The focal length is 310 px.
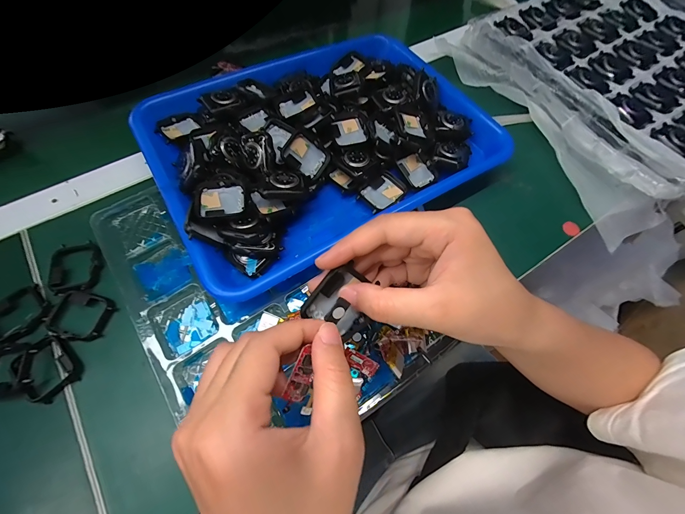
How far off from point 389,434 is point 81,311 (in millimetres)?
364

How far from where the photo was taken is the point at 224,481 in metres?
0.11

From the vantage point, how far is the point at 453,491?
272mm

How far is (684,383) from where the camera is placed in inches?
8.74

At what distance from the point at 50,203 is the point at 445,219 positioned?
37.0 centimetres

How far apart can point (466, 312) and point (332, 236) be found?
152 millimetres

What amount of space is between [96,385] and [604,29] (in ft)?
2.12

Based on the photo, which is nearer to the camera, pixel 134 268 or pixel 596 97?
pixel 134 268

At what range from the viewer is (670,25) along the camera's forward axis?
0.36 metres

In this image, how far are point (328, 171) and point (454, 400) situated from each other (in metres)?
0.29

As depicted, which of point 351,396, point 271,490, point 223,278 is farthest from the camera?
point 223,278

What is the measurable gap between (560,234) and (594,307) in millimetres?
475

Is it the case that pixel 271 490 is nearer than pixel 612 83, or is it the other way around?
pixel 271 490

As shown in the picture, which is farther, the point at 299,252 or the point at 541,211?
the point at 541,211

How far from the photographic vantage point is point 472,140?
13.19 inches

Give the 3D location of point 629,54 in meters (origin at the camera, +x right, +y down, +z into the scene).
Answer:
(0.327, -0.231, 0.348)

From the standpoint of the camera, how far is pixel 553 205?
32.5 cm

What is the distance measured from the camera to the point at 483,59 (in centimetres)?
40.2

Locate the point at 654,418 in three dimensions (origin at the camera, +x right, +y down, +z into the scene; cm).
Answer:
(21.5, 11.1, 21.0)

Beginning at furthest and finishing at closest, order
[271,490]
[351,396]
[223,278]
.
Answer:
[223,278] → [351,396] → [271,490]

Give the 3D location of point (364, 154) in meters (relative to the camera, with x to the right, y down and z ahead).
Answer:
(0.021, -0.099, 0.296)

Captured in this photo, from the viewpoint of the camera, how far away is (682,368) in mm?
235

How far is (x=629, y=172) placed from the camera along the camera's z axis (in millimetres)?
307
